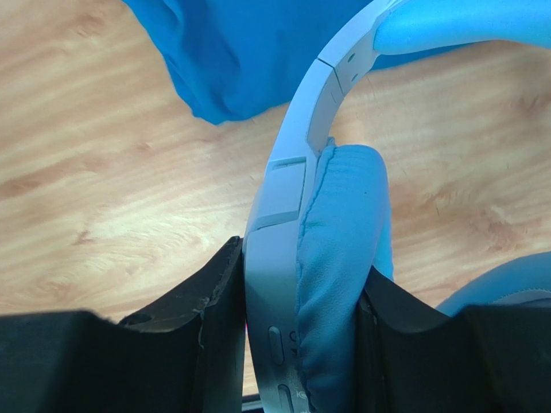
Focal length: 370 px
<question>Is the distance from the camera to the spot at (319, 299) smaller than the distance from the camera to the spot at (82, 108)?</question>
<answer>Yes</answer>
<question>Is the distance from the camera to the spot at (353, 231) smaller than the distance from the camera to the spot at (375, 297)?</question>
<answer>No</answer>
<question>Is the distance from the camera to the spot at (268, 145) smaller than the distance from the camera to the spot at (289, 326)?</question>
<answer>No</answer>
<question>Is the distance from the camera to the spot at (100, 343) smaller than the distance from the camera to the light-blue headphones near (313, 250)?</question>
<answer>Yes</answer>
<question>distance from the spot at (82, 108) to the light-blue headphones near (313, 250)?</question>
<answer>28.5 centimeters</answer>
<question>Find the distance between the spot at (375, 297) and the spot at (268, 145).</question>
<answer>22.0 centimeters</answer>
